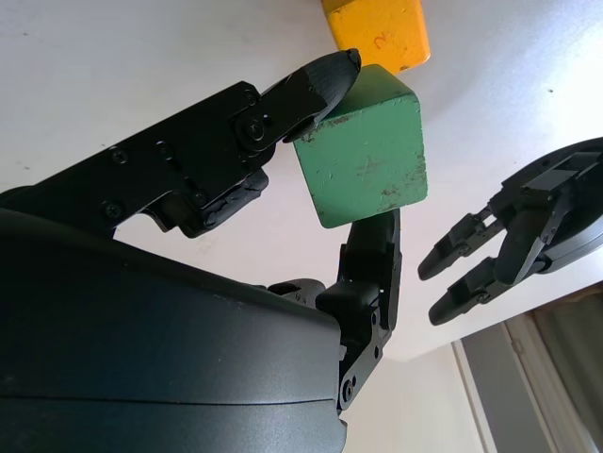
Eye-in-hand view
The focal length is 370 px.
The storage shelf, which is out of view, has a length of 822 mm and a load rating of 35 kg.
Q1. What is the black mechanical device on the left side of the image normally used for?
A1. Gripping and handling objects.

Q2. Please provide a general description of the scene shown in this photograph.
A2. Black robotic fingers are positioned around a painted block with scuffed edges, above a pale, smooth surface. Another block is partly visible at the top of the image, and a second set of dark mechanical fingers extends in from the right.

Q3. What is the Euclidean distance between pixel [400, 399] and the yellow block located at [378, 30]? Answer in a sentence.
A3. Taking depth into account, pixel [400, 399] and the yellow block located at [378, 30] are 872 mm apart.

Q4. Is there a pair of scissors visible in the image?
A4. No, there is no pair of scissors visible in the image.

Q5. Length of the straight line joining pixel [342, 48] and pixel [468, 396]? Answer in a sentence.
A5. distance from pixel [342, 48] to pixel [468, 396] is roughly 1077 mm

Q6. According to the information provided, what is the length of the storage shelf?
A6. The stated length of the storage shelf is 822 mm.

